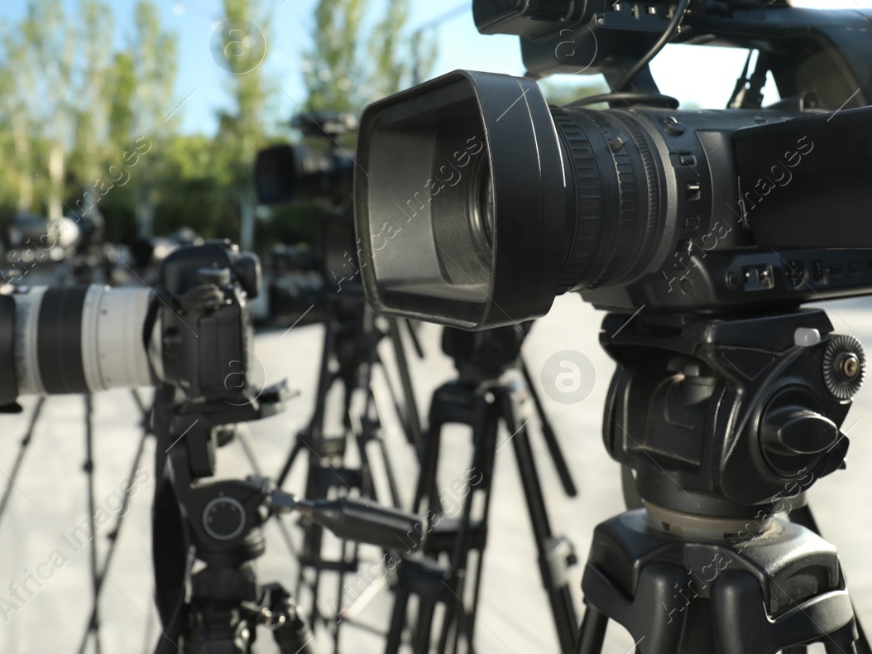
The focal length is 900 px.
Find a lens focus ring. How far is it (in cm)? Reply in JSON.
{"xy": [582, 197], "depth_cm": 40.4}
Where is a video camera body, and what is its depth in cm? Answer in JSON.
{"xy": [662, 157], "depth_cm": 43.6}
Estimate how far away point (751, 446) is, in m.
0.417
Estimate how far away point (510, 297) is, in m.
0.366
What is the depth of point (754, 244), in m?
0.455
